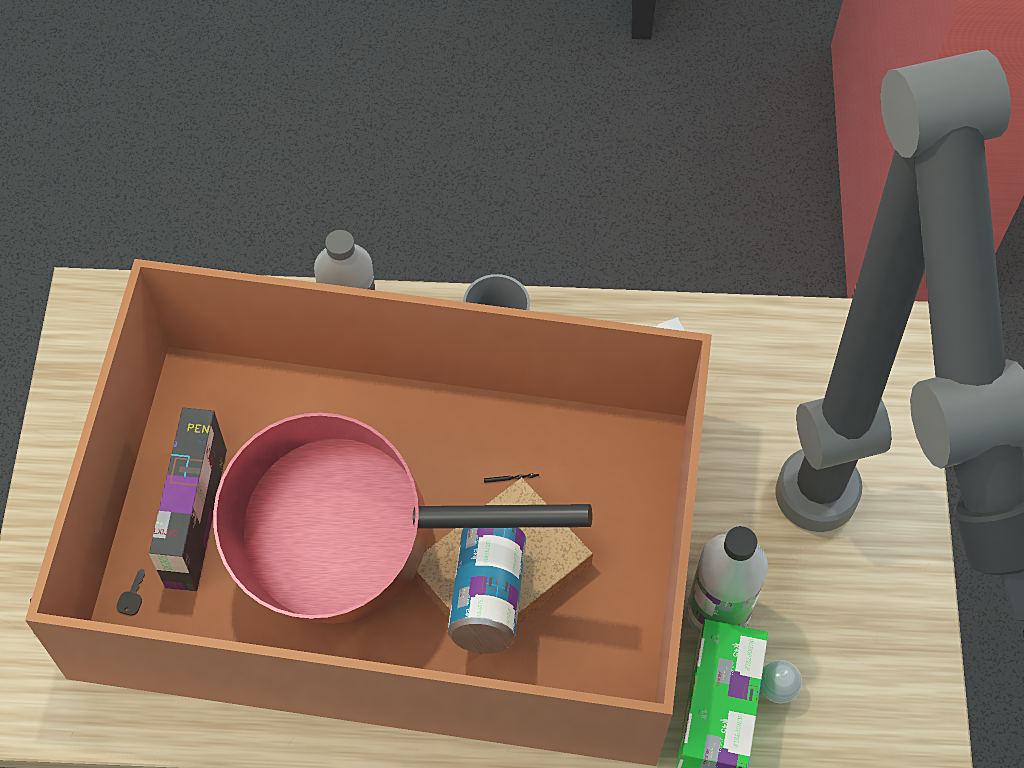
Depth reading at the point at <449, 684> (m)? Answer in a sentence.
The point at <449, 684> sits 1.52m from the camera.

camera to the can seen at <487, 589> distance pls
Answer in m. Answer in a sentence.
The z-distance from the camera to the can seen at <487, 589> is 1.61m.

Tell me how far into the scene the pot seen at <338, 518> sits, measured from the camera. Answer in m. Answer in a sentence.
The depth of the pot seen at <338, 518> is 1.72m.

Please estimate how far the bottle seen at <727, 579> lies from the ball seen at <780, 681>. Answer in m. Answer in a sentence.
A straight line from the bottle seen at <727, 579> to the ball seen at <780, 681> would be 0.14m long.

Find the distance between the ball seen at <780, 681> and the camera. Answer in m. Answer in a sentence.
The distance from the camera to the ball seen at <780, 681> is 1.65m.

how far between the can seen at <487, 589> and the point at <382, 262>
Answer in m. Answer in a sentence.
Going straight from the can seen at <487, 589> to the point at <382, 262> covers 1.37m.

